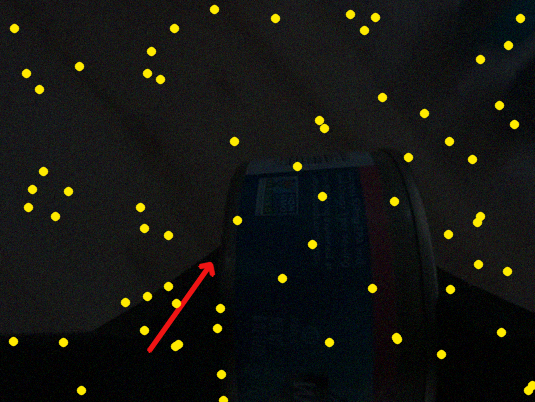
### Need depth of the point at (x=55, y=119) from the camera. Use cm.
24.3 centimetres

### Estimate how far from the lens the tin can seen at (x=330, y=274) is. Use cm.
7.2 centimetres

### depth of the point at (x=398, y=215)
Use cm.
7.6 centimetres

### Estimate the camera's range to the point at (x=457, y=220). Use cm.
27.5 centimetres

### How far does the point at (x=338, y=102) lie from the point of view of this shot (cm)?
27.4 centimetres

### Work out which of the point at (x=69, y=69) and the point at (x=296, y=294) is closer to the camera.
the point at (x=296, y=294)

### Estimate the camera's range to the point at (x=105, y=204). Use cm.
24.0 centimetres

